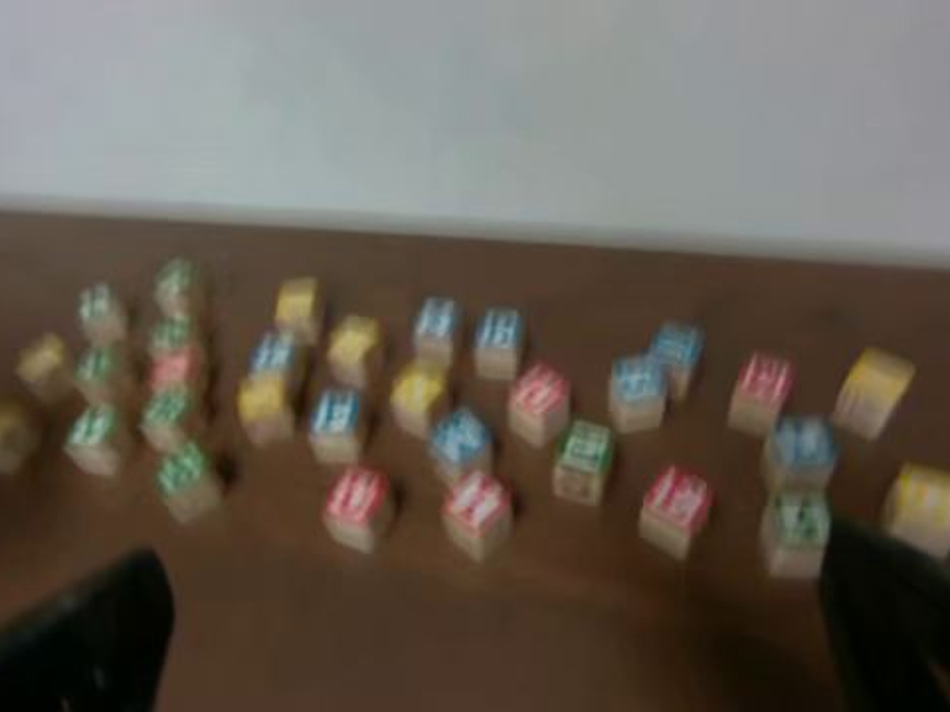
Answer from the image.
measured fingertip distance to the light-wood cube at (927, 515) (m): 0.347
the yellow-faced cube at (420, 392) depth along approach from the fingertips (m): 0.326
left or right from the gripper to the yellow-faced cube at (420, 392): left
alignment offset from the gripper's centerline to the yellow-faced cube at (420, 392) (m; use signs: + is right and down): -0.043, 0.141
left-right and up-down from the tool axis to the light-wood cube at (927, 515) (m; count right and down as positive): 0.238, 0.149
